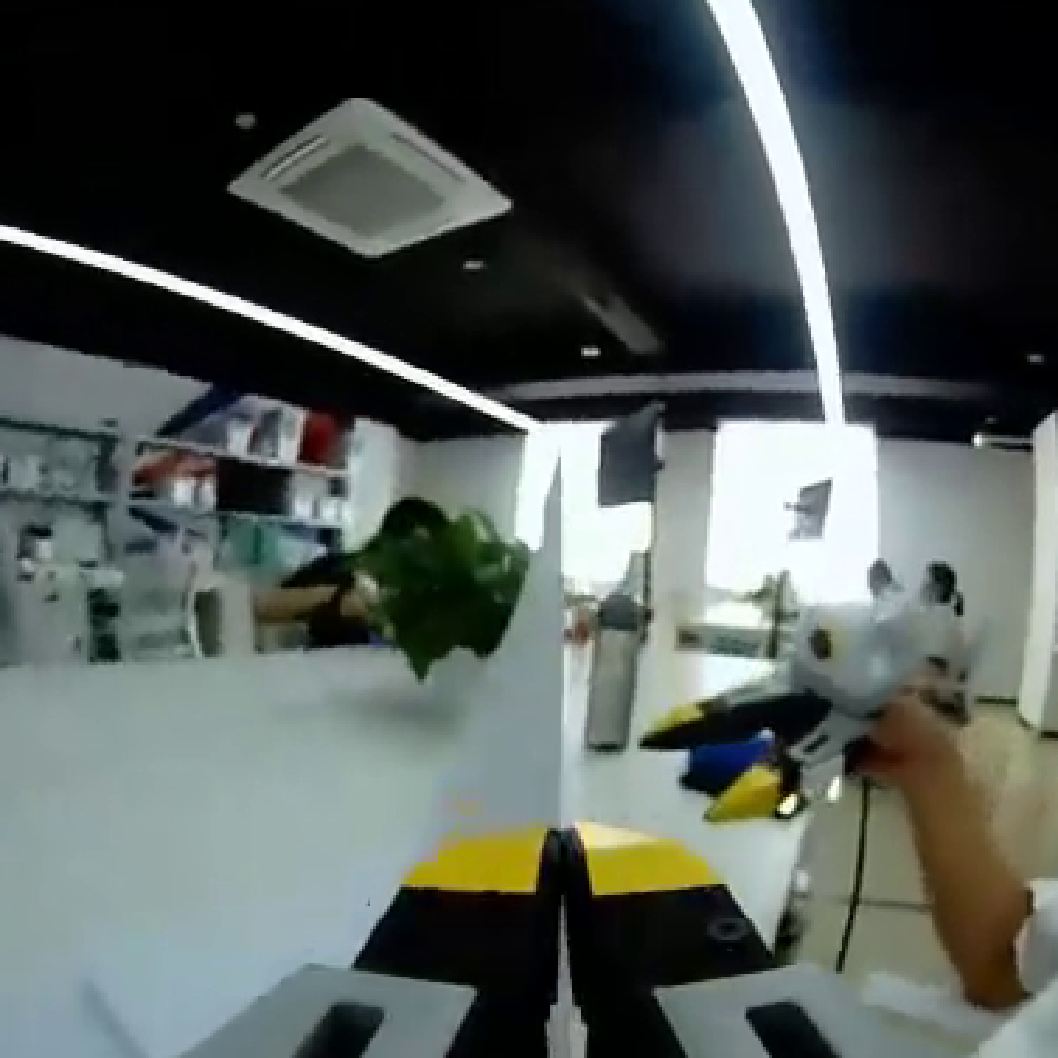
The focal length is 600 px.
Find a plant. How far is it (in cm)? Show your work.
Pixel: (450, 579)
Edge pixels: (435, 532), (475, 652)
Apparent size = √((475 - 435)² + (652 - 532)²) = 126 px
Real size ≈ 19.8 cm
Depth = focal length · real size / apparent size = 600 · 19.8 / 126 = 94.3 cm
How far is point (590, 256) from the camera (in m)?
3.402
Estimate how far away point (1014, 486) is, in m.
4.415
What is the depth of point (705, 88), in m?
1.743
